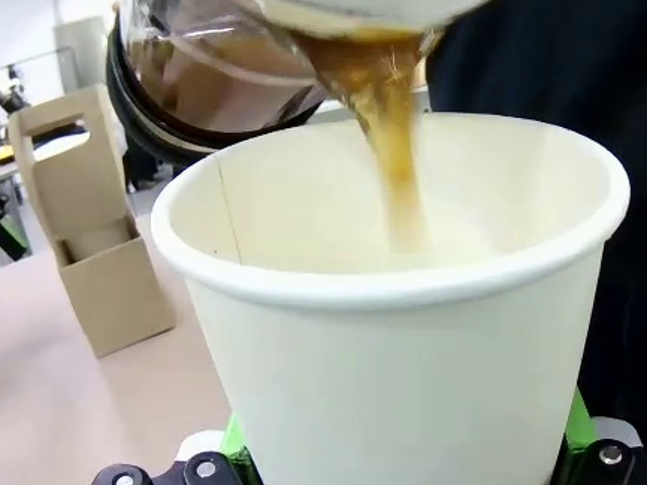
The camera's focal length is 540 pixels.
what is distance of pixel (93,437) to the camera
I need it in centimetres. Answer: 35.7 centimetres.
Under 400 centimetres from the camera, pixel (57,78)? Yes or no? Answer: No.
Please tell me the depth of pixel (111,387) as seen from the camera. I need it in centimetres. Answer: 41.5 centimetres.
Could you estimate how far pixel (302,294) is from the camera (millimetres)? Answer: 62 millimetres.
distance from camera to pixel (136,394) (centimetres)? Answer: 40.2 centimetres.
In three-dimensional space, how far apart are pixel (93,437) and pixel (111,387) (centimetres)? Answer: 6.2 centimetres.
